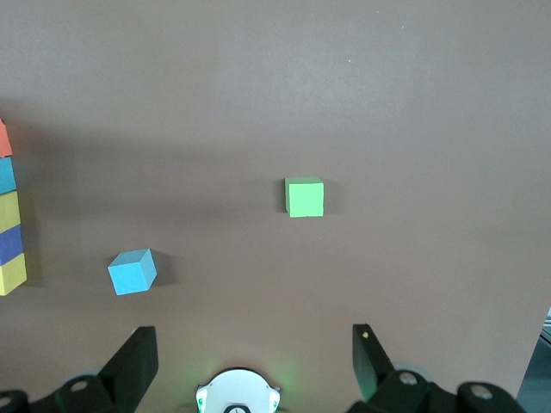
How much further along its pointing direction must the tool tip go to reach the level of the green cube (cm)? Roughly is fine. roughly 41 cm
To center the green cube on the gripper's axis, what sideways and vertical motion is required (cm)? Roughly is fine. right by 6 cm; up by 4 cm
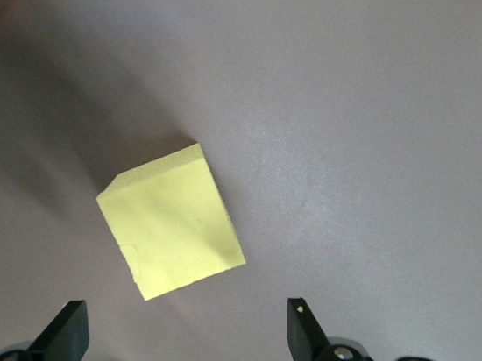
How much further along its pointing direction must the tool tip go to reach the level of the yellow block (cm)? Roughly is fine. roughly 2 cm
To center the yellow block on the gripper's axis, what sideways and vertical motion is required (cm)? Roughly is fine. left by 1 cm; up by 4 cm
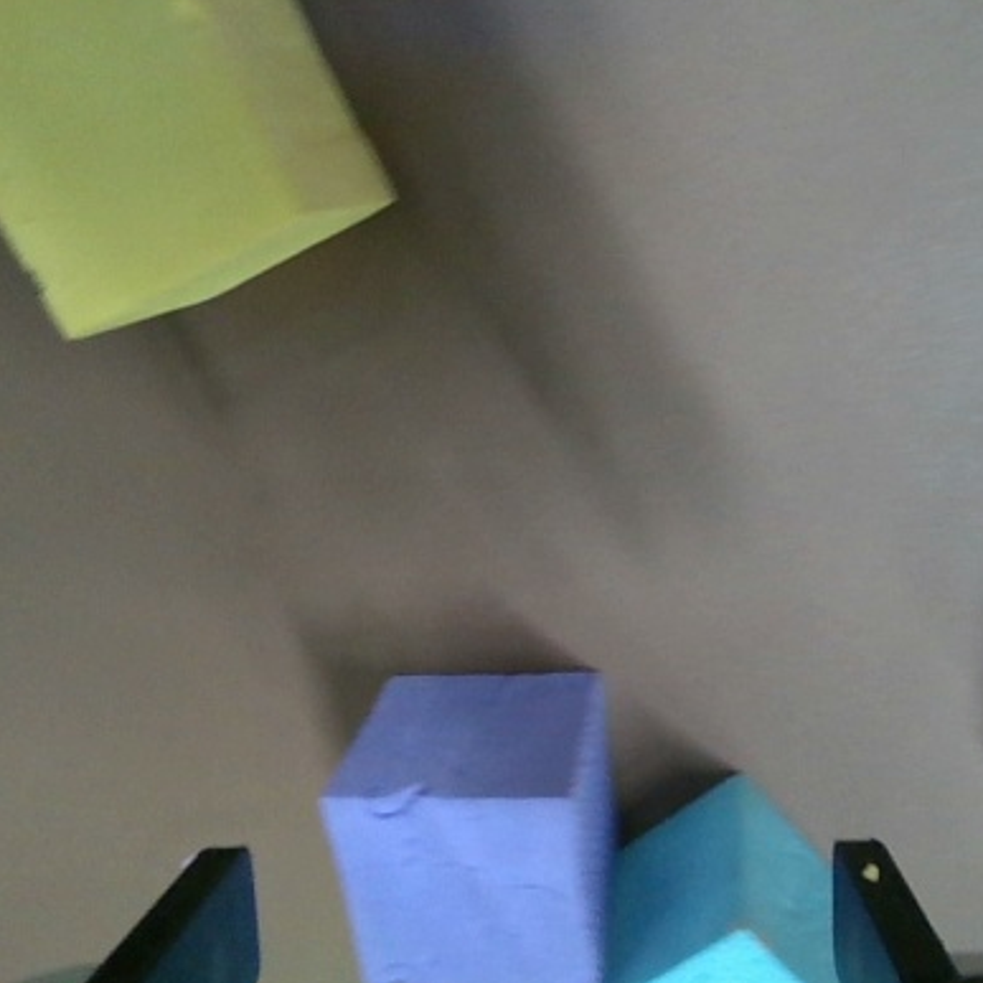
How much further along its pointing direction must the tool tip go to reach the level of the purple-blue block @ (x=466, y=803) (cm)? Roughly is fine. roughly 6 cm
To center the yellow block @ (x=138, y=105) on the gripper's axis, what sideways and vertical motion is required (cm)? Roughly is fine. left by 8 cm; up by 13 cm
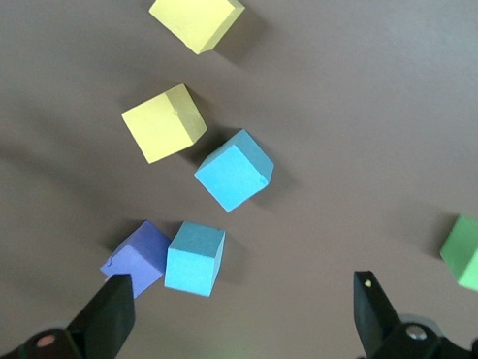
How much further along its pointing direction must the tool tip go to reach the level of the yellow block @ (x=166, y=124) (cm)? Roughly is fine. roughly 24 cm
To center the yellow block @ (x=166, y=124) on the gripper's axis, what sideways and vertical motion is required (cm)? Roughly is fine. left by 9 cm; up by 5 cm
